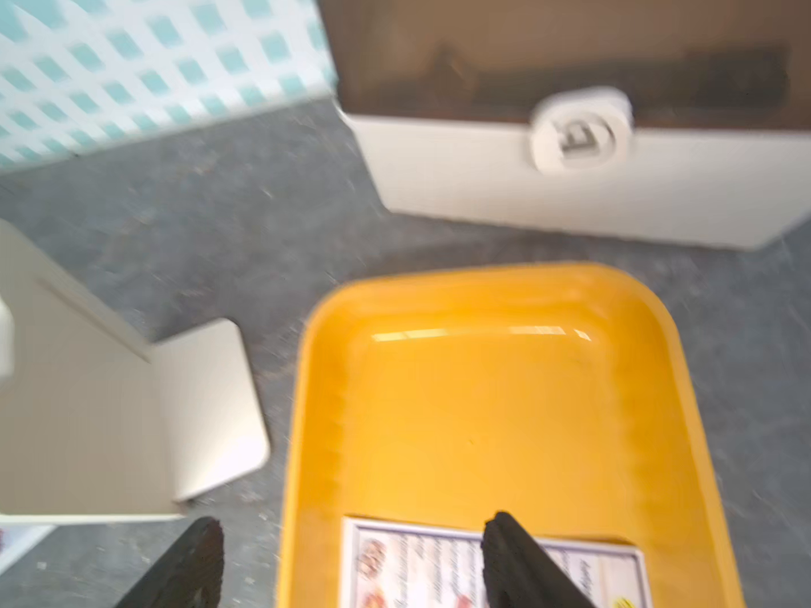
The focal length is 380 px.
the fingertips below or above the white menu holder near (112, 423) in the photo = below
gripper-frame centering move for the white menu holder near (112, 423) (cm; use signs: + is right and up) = -18.7, -10.4
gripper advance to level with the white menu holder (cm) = 17.0
